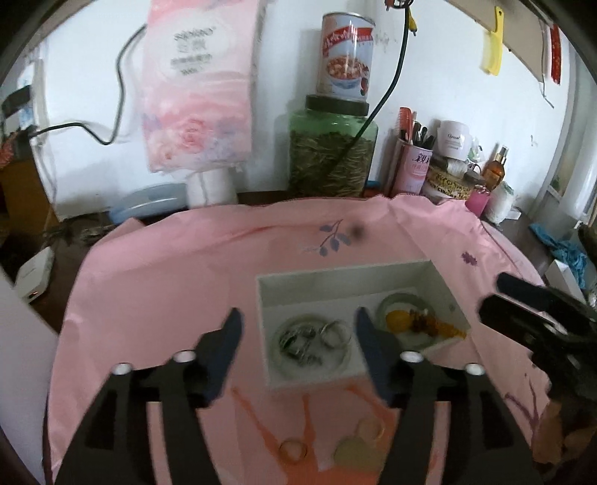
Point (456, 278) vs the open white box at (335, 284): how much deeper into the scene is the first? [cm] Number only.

5

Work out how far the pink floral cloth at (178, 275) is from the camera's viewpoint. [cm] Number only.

23

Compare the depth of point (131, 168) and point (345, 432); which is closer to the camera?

point (345, 432)

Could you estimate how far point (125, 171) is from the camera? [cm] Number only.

30

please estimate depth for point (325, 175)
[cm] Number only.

29

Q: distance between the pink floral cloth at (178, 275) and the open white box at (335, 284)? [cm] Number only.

17

